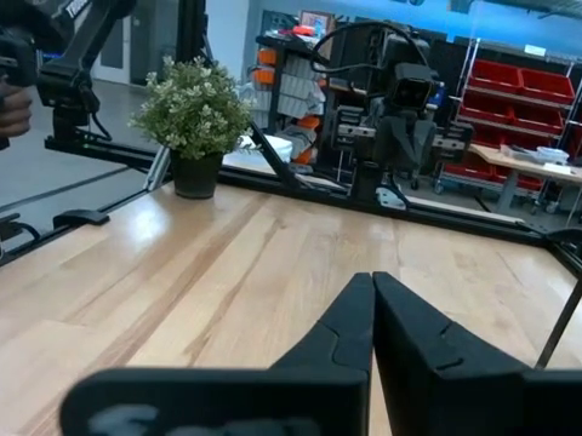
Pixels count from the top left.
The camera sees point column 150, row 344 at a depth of 0.34 m.
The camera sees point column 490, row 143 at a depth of 4.11 m.
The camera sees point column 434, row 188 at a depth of 4.48 m.
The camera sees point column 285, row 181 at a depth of 0.76 m.
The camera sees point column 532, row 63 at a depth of 4.06 m.
